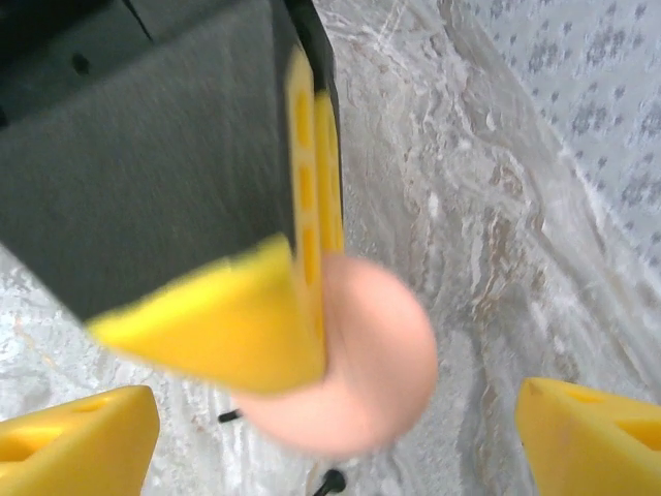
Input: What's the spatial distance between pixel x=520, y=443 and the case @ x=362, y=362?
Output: 33.5 centimetres.
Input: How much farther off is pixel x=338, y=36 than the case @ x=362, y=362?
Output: 43.2 centimetres.
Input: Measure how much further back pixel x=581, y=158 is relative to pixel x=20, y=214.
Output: 49.4 centimetres.
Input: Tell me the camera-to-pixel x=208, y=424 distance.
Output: 28.1 centimetres.
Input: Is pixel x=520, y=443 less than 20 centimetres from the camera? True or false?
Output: False.
